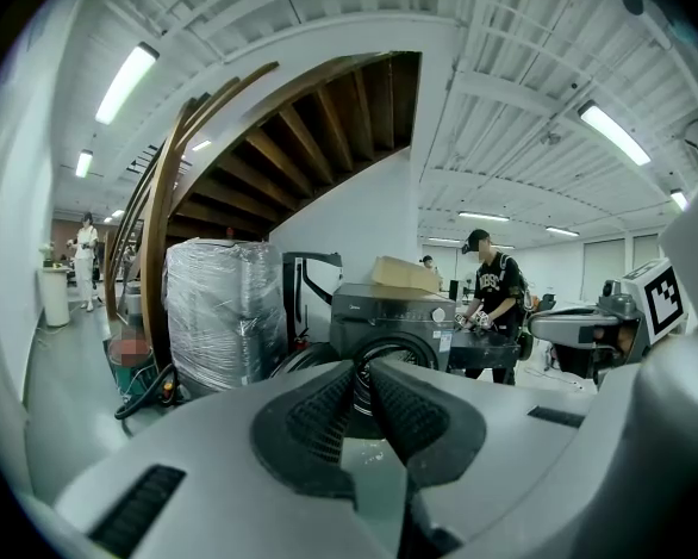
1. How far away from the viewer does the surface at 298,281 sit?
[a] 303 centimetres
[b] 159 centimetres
[b]
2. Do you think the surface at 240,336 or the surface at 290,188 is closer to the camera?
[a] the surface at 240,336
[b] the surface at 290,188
[a]
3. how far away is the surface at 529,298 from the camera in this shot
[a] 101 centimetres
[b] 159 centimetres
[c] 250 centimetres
[a]
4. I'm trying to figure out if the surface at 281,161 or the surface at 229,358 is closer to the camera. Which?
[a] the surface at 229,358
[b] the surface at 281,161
[a]
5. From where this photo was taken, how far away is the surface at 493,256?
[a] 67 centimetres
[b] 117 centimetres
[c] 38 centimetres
[b]
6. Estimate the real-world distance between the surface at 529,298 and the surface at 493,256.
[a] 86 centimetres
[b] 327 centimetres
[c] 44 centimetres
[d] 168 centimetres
[c]
